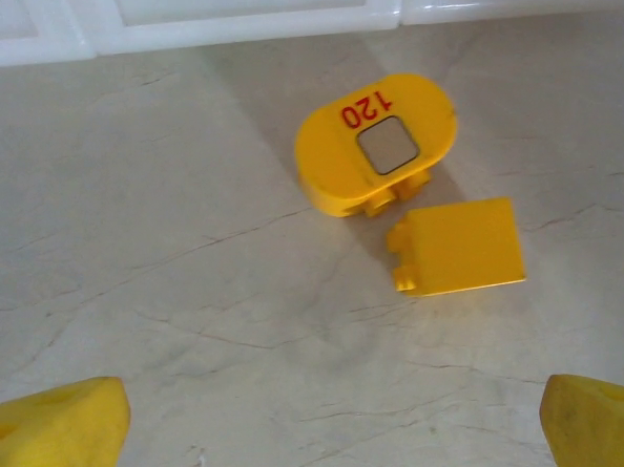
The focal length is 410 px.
**Question:** Which thirds line could the yellow square lego at (457, 246) reach without crossing the centre of the frame: right or left?
**Answer:** right

**Question:** If this photo were flipped upside down, would the yellow oval lego at (376, 143) appear below the yellow square lego at (457, 246)?
**Answer:** yes

**Question:** A horizontal line sweeps down the photo from the top edge. Which of the yellow oval lego at (376, 143) or the yellow square lego at (457, 246) does it touch first?
**Answer:** the yellow oval lego

